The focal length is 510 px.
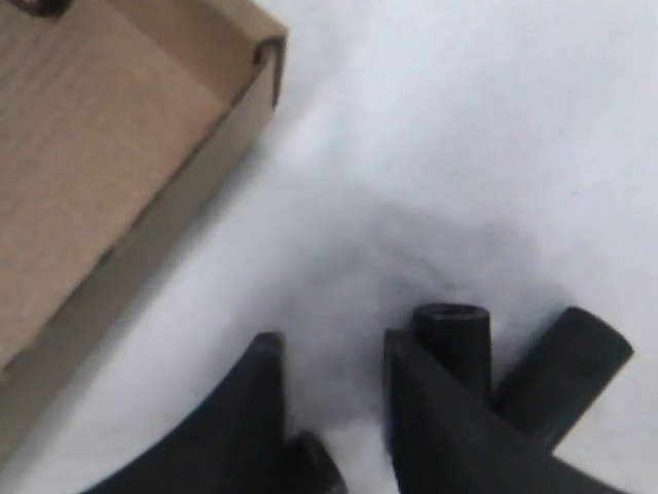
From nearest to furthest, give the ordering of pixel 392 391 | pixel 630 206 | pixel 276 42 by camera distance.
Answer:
pixel 276 42
pixel 392 391
pixel 630 206

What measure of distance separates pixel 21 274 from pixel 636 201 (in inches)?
5.86

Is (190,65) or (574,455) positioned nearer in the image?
(190,65)

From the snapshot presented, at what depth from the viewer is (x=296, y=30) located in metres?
0.119

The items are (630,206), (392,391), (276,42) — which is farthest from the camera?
(630,206)

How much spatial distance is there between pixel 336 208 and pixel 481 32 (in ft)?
0.184

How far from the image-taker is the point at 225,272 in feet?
0.390

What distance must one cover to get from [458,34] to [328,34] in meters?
0.032

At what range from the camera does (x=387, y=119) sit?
123 millimetres

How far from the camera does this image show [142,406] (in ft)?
0.383

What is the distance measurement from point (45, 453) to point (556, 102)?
5.75 inches

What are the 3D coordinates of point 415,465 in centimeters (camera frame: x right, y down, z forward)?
(1.5, 4.1, 8.6)

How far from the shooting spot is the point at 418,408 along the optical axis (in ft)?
0.273

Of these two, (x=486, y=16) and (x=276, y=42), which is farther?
(x=486, y=16)

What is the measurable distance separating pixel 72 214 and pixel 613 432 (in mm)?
145

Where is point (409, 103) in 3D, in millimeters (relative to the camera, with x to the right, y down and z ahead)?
(19, -30, 124)

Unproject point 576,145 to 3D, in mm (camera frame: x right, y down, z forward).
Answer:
(63, -20, 130)

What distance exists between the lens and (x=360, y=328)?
0.405 ft

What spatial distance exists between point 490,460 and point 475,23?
100mm

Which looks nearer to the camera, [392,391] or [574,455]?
[392,391]

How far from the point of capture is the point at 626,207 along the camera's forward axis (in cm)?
13.3

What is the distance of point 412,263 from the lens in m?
0.125

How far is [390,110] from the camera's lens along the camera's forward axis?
12.3 centimetres
